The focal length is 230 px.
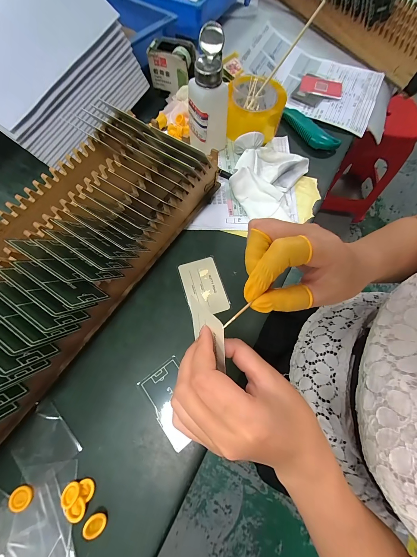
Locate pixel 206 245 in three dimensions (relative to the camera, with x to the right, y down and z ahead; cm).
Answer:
(-0.4, -5.2, 36.0)

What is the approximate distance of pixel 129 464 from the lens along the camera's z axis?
0.833 ft

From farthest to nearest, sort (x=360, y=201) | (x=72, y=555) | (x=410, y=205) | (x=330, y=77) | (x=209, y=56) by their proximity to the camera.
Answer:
(x=410, y=205), (x=360, y=201), (x=330, y=77), (x=209, y=56), (x=72, y=555)

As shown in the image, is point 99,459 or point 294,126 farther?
point 294,126

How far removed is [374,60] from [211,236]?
54.9 centimetres

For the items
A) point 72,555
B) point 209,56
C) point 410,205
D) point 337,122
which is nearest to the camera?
point 72,555

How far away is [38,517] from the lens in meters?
0.233

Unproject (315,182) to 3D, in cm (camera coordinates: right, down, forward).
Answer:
(18.9, -17.0, 40.3)

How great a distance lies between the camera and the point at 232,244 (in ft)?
1.179

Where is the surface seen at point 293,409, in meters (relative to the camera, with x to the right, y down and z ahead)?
(0.064, 0.098, 0.171)

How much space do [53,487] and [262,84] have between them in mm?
645

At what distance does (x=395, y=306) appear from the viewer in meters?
0.245

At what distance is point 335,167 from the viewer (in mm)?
422

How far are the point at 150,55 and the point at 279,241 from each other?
472mm

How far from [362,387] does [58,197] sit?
17.37 inches

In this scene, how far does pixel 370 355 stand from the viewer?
0.809 feet

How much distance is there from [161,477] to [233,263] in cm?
27.3

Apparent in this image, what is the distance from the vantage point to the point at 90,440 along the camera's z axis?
0.856 feet

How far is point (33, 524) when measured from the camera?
23.0cm

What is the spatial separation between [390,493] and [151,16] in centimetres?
78.7

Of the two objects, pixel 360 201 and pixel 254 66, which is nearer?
pixel 254 66

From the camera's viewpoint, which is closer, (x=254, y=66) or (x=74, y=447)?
(x=74, y=447)

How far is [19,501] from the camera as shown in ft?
0.769
